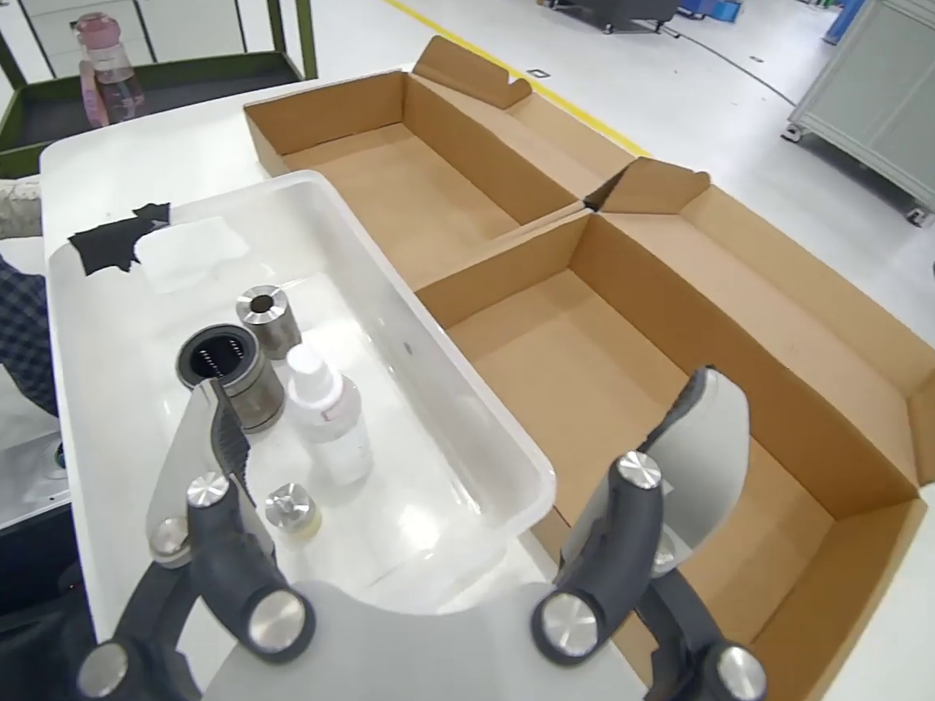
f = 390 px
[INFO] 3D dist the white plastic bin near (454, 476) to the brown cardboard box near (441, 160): 15.7 inches
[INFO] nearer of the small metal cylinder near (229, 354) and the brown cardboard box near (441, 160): the small metal cylinder
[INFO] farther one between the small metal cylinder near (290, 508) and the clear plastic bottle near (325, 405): the small metal cylinder
